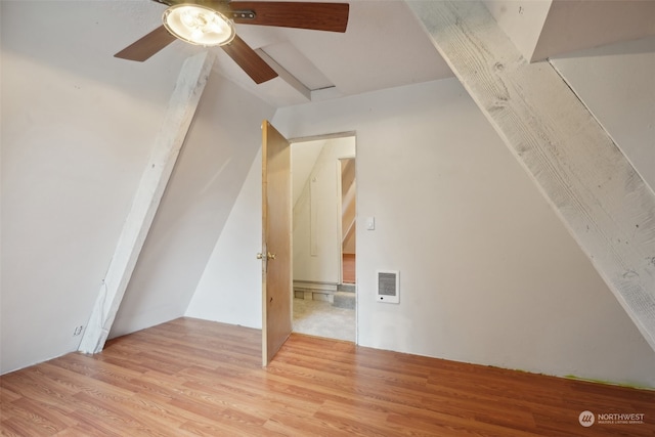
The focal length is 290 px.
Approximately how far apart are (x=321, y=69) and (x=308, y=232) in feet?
8.23

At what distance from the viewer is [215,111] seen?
8.32ft

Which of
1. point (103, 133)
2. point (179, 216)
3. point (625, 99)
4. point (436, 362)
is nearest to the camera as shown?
point (625, 99)

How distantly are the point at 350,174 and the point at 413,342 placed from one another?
11.7 ft

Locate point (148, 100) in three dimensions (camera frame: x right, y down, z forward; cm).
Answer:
(-131, -86, 213)

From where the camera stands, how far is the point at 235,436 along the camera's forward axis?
5.11ft

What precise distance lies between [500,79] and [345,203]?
4.78 metres

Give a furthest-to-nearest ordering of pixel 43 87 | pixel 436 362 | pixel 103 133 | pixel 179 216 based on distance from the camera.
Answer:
pixel 179 216
pixel 436 362
pixel 103 133
pixel 43 87

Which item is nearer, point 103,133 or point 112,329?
point 103,133

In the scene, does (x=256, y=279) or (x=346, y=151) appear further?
(x=346, y=151)

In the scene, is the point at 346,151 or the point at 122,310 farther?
the point at 346,151

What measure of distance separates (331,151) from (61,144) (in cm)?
298

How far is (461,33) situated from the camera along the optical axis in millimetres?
1117

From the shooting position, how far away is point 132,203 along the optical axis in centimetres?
238

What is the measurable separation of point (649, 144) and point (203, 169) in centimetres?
285

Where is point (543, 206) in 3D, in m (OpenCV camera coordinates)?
(1.59, -0.09, 2.13)

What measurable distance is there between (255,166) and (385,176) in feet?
4.78

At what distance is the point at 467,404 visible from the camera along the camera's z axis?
1.81m

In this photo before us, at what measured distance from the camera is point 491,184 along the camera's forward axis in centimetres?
227

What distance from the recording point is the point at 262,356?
242 cm

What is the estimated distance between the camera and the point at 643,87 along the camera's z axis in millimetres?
880

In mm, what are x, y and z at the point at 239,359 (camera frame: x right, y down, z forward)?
(-733, 1182, 2434)

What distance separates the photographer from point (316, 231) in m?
4.30
